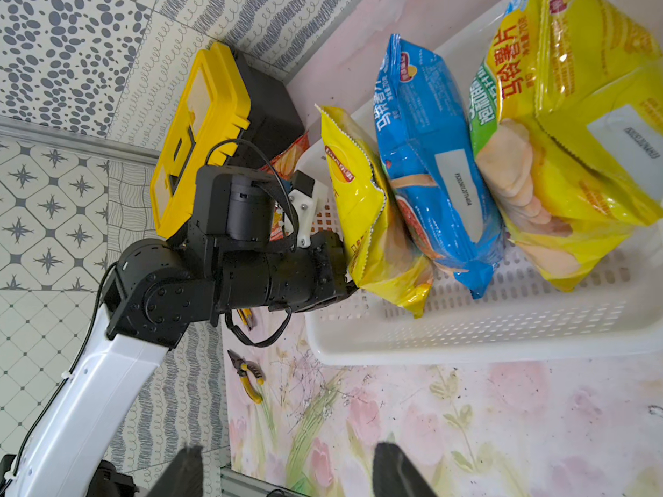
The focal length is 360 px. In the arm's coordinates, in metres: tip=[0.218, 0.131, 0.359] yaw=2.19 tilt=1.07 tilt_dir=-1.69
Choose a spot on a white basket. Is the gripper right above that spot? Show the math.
White basket: at (652, 316)
Spot straight below the gripper: (629, 373)
Gap right in the picture ≈ 0.034 m
Gap up in the picture ≈ 0.041 m
Picture right, in the arm's axes = (cos(yaw), sin(yaw)) = (cos(2.19), sin(2.19)) = (-0.580, 0.814)
Picture up, in the arm's axes = (-sin(yaw), cos(yaw)) = (-0.814, -0.580)
Move = gap right · picture right + gap up · picture up = 0.034 · (-0.580, 0.814) + 0.041 · (-0.814, -0.580) = (-0.053, 0.004) m
Target = tip + move = (0.218, 0.131) + (-0.053, 0.004) = (0.165, 0.135) m
Length of the move = √((-0.053)² + 0.004²) = 0.053 m
Lined up (within 0.02 m)? 0.053 ≥ 0.02, so no
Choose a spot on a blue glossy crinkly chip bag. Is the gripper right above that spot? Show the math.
Blue glossy crinkly chip bag: at (448, 208)
Spot straight below the gripper: (629, 373)
Gap right in the picture ≈ -0.036 m
Gap up in the picture ≈ 0.103 m
Picture right, in the arm's axes = (cos(yaw), sin(yaw)) = (cos(2.19), sin(2.19)) = (-0.580, 0.814)
Picture up, in the arm's axes = (-sin(yaw), cos(yaw)) = (-0.814, -0.580)
Move = gap right · picture right + gap up · picture up = -0.036 · (-0.580, 0.814) + 0.103 · (-0.814, -0.580) = (-0.063, -0.089) m
Target = tip + move = (0.218, 0.131) + (-0.063, -0.089) = (0.155, 0.042) m
Length of the move = √((-0.063)² + (-0.089)²) = 0.109 m
Lined up (within 0.02 m)? 0.109 ≥ 0.02, so no
